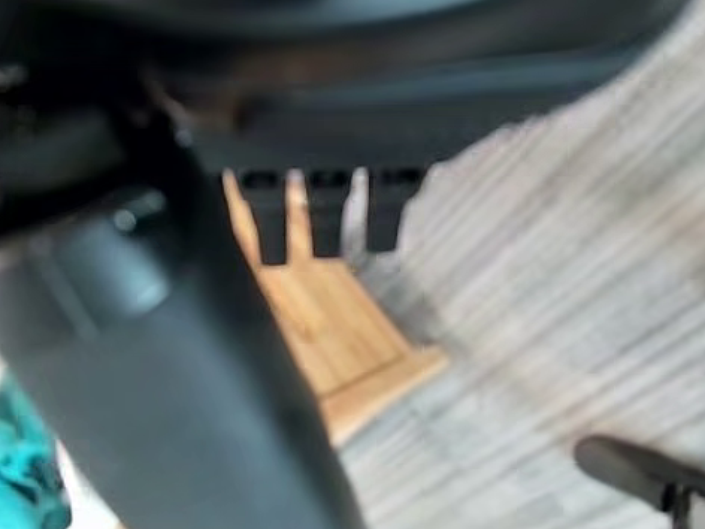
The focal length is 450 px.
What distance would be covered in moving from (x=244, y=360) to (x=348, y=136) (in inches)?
1.62

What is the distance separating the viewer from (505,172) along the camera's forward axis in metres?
0.61

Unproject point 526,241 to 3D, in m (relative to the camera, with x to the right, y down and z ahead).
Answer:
(0.228, -0.031, 0.604)

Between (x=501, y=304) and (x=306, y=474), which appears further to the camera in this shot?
(x=501, y=304)

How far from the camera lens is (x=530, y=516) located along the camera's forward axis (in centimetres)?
65.8

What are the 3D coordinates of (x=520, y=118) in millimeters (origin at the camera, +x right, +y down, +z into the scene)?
(23, -20, 62)

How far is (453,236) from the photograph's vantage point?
0.66m

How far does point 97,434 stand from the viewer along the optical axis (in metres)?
0.07

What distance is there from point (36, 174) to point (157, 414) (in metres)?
0.04

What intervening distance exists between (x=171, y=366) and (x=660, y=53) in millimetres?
610

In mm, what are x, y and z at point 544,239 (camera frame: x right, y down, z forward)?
(245, -32, 591)

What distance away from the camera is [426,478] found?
2.472ft

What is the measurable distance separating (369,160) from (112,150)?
0.04 m

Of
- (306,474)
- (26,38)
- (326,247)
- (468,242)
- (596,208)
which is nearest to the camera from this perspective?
(26,38)

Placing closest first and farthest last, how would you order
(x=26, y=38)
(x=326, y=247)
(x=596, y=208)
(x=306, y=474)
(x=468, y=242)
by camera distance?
(x=26, y=38), (x=306, y=474), (x=326, y=247), (x=596, y=208), (x=468, y=242)

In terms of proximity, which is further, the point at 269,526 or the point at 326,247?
the point at 326,247

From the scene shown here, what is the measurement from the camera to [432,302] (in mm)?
697

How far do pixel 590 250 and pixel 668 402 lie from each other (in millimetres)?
196

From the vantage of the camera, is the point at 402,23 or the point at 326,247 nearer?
the point at 402,23

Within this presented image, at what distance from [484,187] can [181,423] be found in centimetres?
60.6

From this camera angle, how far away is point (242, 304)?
77mm

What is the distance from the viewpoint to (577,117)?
0.55 meters

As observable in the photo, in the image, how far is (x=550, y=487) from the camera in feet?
2.09
